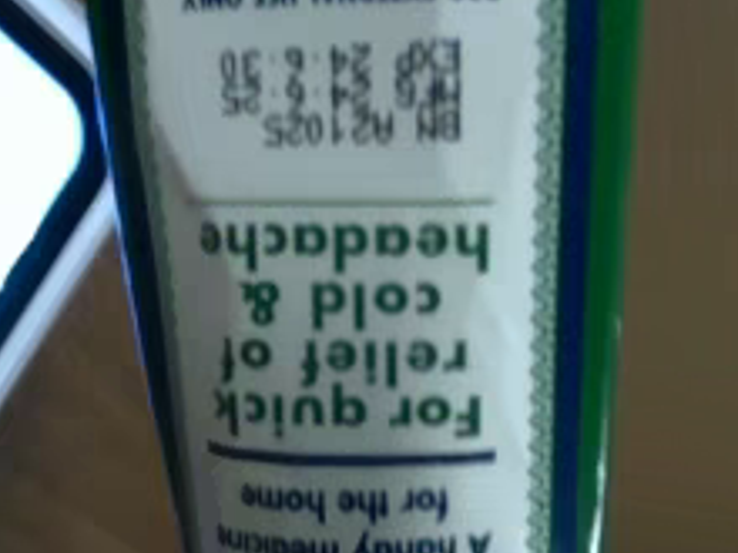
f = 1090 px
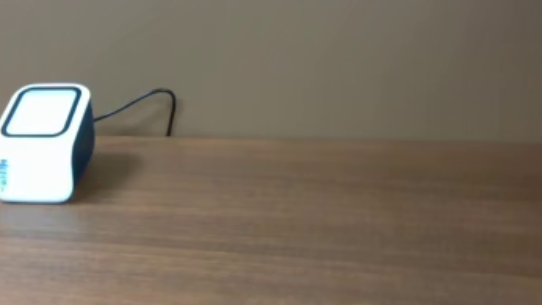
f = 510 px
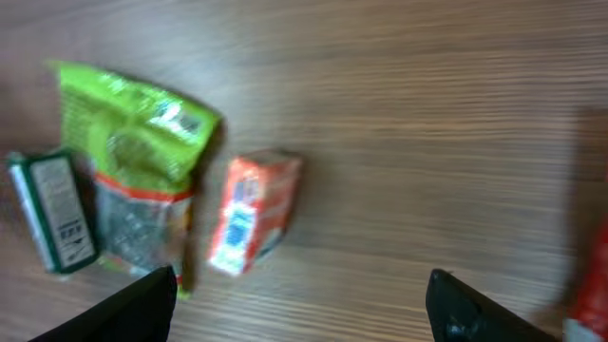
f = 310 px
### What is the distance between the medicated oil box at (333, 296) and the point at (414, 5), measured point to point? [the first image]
0.015 metres.

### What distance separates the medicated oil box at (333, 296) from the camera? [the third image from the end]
0.057 metres.

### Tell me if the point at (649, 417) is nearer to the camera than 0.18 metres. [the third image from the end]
No.

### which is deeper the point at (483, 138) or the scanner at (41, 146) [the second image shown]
The point at (483, 138).

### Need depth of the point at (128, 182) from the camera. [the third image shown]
0.224 metres.

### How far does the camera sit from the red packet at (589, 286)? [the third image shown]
0.181 metres.

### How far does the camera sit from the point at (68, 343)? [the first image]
0.290 metres.

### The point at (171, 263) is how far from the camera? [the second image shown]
0.407 metres.

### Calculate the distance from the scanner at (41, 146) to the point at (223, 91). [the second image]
0.229 metres.

